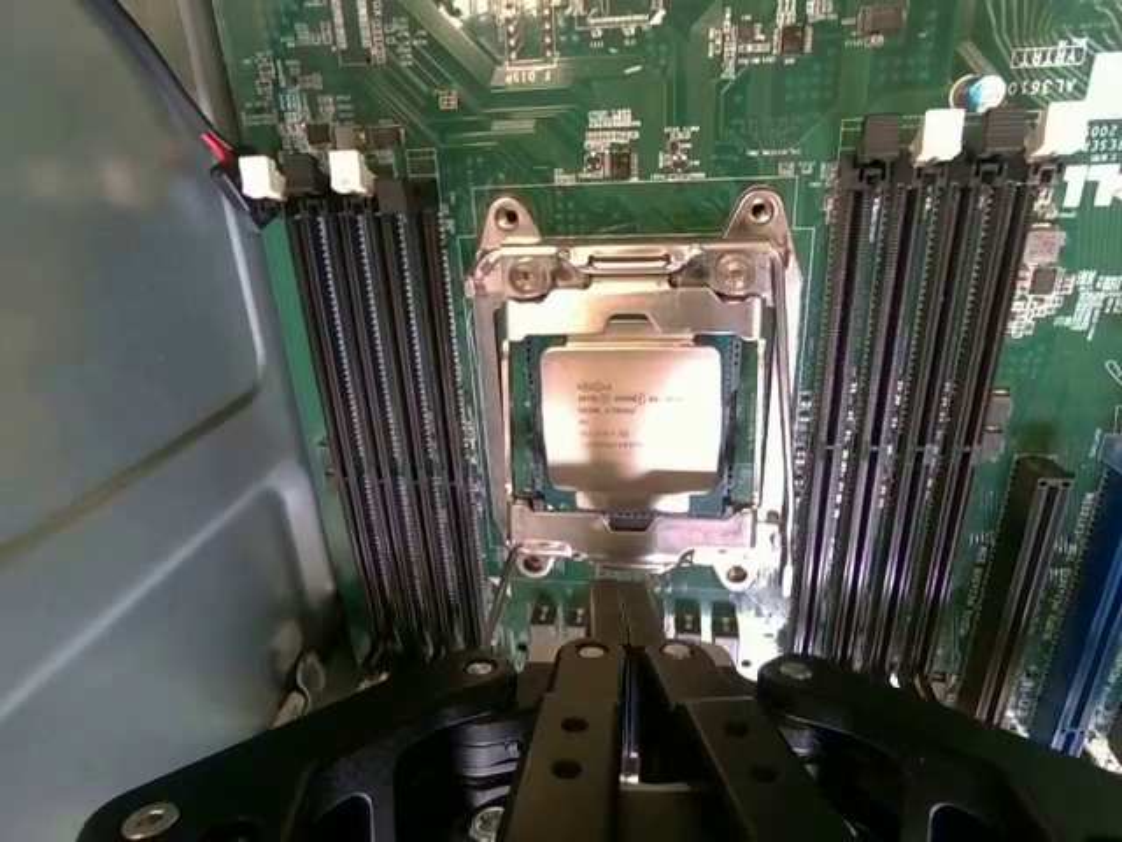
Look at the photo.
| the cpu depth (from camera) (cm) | 16.4 |
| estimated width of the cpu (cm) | 4.3 |
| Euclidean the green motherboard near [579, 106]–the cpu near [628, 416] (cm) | 6.9 |
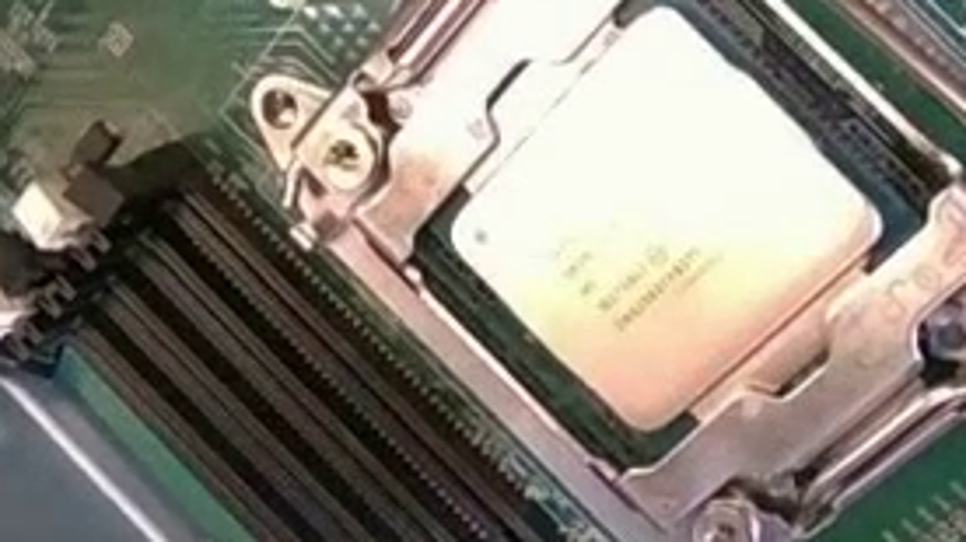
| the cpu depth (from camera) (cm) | 16.6 |
